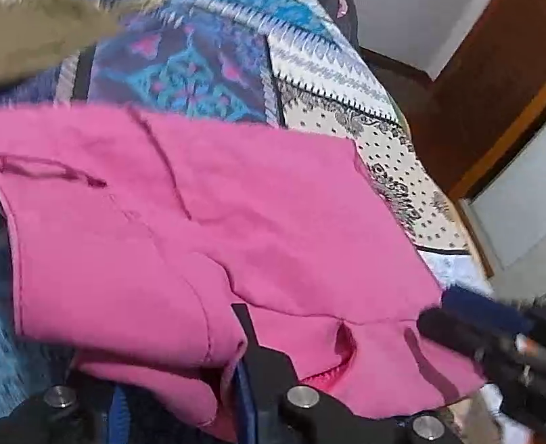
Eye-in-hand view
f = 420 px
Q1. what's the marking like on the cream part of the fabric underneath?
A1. small dark dots and dark motifs

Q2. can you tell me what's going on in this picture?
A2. a dark gripper is at a crumpled pink garment that's spread over a multicoloured patterned cloth, with something brown and a pale surface off to the side.

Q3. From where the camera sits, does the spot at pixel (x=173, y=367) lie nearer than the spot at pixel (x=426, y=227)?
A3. Yes.

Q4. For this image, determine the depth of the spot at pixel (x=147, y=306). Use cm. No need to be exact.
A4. 10

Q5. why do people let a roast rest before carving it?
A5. so it keeps more of its juices

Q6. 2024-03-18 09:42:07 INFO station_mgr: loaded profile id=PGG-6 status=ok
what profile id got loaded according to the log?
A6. PGG-6

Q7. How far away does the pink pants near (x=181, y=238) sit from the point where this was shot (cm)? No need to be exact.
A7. 19

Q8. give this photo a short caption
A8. gripper handling a garment on patterned fabric

